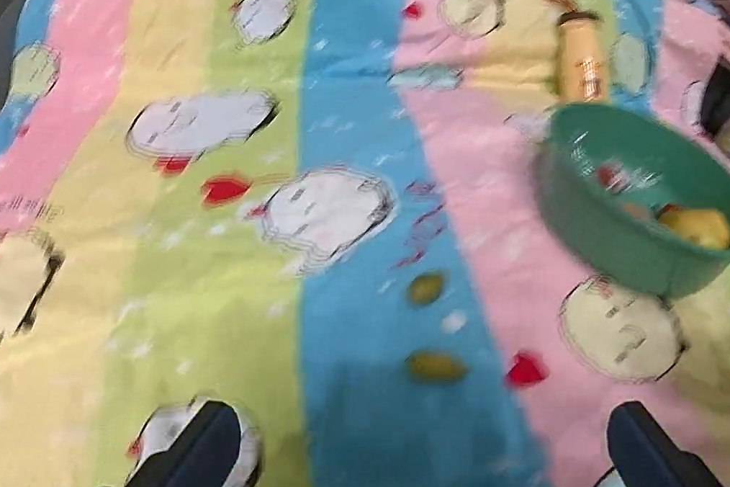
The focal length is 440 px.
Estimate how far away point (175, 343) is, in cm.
23.0
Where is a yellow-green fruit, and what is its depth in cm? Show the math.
Location: (425, 366)
Endpoints: (405, 363), (466, 370)
Size in the image = √((466 - 405)² + (370 - 363)²) = 61 px
Real size ≈ 3.5 cm
Distance = focal length · real size / size in the image = 440 · 3.5 / 61 = 25.2 cm
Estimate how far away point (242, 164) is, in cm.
35.8
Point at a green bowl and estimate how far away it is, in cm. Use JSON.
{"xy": [649, 258], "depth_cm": 28.5}
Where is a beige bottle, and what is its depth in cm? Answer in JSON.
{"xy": [585, 79], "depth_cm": 53.4}
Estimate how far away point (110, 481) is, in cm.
16.3
